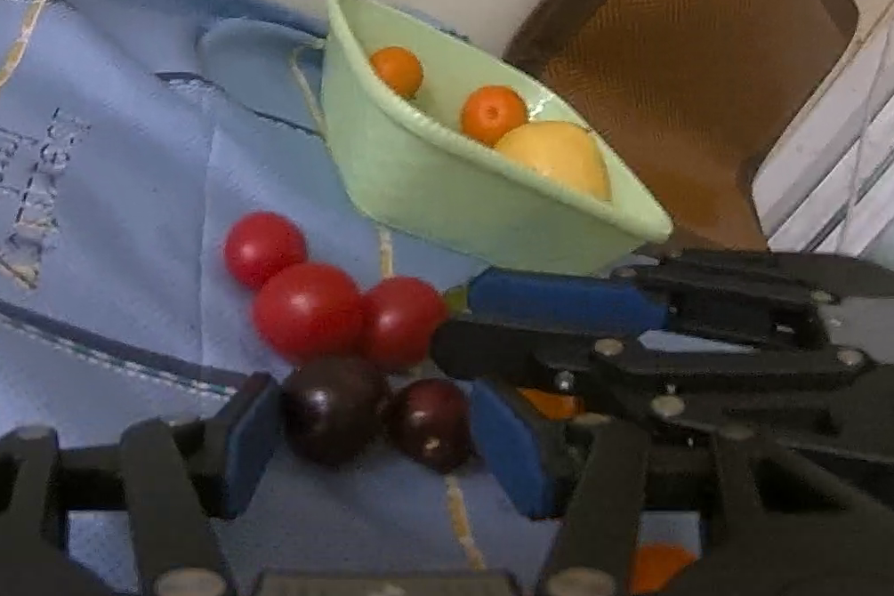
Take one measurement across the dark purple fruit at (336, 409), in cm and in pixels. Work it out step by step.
Physical size ≈ 2.7 cm
Opposite edges: (336, 357), (336, 465)
Apparent size = 465 - 357 = 108 px
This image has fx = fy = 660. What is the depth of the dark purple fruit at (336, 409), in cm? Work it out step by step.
Depth = focal length × physical size / apparent size = 660 × 2.7 / 108 = 16.5 cm
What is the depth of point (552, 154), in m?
0.291
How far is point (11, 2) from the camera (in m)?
0.234
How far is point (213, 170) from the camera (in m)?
0.232
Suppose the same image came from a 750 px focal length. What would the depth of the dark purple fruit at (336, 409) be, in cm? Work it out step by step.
Depth = focal length × physical size / apparent size = 750 × 2.7 / 108 = 18.8 cm
